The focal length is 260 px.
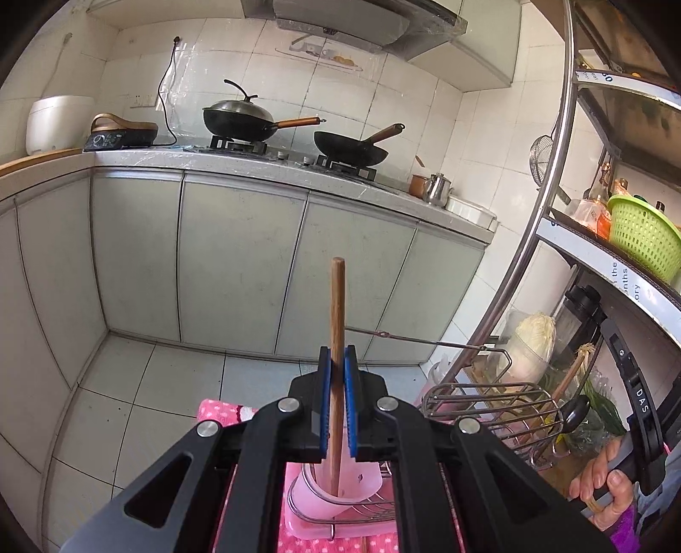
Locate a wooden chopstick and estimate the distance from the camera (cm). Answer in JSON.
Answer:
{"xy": [337, 323], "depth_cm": 11.1}

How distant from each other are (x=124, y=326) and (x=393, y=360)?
124.2cm

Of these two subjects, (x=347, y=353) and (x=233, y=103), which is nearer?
(x=347, y=353)

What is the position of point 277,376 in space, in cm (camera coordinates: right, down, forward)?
(-24.9, 36.3, 101.9)

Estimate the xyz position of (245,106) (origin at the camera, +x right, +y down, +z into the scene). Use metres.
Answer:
(-0.341, -0.668, 0.748)

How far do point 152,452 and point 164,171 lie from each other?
85.8 cm

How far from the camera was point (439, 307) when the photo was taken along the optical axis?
1.10 m

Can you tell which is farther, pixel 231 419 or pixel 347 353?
pixel 231 419

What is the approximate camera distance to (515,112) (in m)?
0.78

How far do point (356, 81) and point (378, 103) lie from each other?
0.17m

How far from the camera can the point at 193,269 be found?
0.78 metres

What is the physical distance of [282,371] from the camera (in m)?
1.05

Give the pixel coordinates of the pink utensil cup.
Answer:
(341, 489)

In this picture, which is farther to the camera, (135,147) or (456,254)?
(456,254)

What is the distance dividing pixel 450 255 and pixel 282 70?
1.16 metres

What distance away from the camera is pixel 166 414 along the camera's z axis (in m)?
0.68

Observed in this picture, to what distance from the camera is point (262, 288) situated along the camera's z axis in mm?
872

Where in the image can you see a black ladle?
(573, 415)

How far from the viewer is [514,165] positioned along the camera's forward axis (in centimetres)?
83.5

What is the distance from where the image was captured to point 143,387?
719 mm
